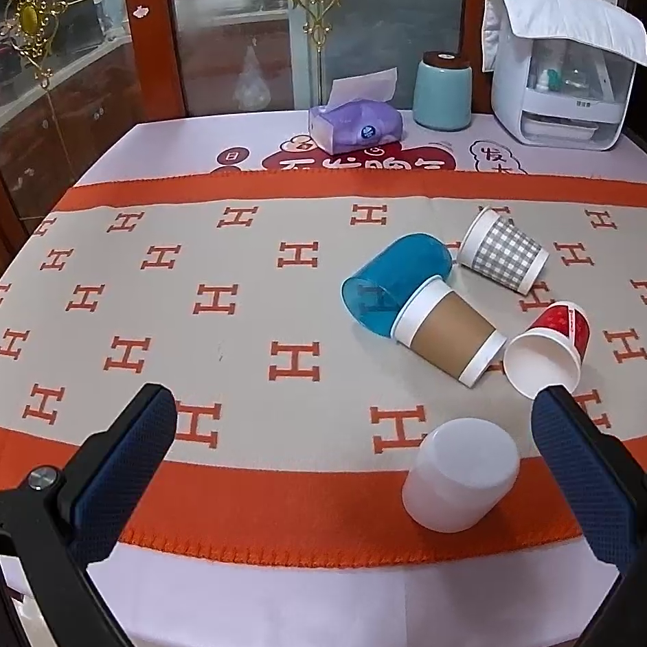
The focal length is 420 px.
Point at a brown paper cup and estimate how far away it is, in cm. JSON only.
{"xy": [437, 323], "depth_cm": 34.0}
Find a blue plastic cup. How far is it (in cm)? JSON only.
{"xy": [387, 282], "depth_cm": 37.4}
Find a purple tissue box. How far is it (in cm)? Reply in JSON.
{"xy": [356, 124], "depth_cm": 66.2}
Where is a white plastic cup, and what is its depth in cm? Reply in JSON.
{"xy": [467, 462], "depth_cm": 22.0}
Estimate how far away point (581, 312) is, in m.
0.352
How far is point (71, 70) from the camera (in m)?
0.787
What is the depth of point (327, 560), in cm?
24.9
